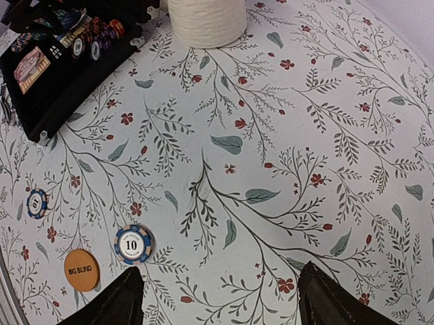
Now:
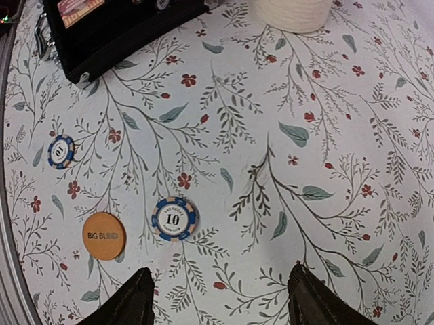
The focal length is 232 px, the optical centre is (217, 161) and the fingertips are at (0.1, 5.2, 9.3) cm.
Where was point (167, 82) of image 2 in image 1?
[110, 124]
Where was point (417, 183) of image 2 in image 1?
[377, 158]
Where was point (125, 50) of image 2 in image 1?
[73, 103]
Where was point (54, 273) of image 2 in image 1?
[50, 311]
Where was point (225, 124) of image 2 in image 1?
[162, 151]
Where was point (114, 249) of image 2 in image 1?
[91, 280]
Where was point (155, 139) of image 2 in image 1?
[107, 178]
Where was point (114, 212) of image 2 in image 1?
[85, 248]
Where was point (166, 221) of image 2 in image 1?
[126, 247]
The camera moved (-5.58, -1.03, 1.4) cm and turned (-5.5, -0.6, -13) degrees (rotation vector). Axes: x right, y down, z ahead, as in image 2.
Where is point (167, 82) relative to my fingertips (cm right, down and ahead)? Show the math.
Same point in image 1: (110, 124)
Lens distortion: too large to triangulate
Depth ≈ 23.2 cm
Right of the camera ≈ -5.3 cm
Down from the camera ≈ -8.4 cm
From the fingertips = (right, down, depth) - fingertips = (-5.3, -8.4, 23.2) - (0.1, 5.2, 9.3) = (-5.4, -13.6, 13.9) cm
Between the fingers? no
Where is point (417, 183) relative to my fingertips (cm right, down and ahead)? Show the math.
Same point in image 1: (377, 158)
Lens distortion: too large to triangulate
Depth ≈ 19.8 cm
Right of the camera ≈ 23.1 cm
Down from the camera ≈ 2.6 cm
From the fingertips = (right, down, depth) - fingertips = (23.1, 2.6, 19.8) - (0.1, 5.2, 9.3) = (23.0, -2.6, 10.5) cm
Between the fingers? no
